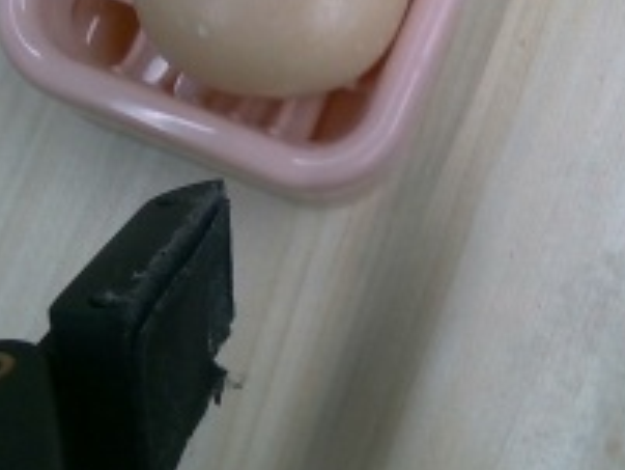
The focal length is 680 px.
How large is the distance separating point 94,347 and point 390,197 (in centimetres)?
10.1

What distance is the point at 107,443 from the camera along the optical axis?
7.2 centimetres

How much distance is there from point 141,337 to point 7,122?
0.117 meters

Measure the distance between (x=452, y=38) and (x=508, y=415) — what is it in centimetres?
9.1

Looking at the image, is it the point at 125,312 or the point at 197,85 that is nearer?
the point at 125,312

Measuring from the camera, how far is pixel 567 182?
0.157 m

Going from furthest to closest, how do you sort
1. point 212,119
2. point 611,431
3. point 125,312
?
point 611,431
point 212,119
point 125,312

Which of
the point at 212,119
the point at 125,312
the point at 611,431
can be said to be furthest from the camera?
the point at 611,431

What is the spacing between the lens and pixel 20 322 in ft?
0.541

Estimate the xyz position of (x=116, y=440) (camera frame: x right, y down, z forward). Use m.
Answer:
(-0.019, 0.020, 0.071)

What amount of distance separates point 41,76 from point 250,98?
1.56 inches

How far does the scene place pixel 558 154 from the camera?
157 mm

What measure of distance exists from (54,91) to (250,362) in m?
0.072

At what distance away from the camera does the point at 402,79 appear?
12.9cm

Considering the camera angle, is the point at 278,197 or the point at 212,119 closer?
the point at 212,119

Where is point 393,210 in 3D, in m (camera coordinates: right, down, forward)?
(0.019, -0.006, 0.160)

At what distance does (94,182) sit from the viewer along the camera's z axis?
0.539 feet

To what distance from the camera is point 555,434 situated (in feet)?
0.514

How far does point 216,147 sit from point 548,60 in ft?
0.277

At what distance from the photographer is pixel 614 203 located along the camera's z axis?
0.512 ft

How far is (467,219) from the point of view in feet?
0.520

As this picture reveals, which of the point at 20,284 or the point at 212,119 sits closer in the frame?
the point at 212,119

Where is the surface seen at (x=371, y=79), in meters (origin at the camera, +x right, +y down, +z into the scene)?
(0.012, -0.032, 0.135)
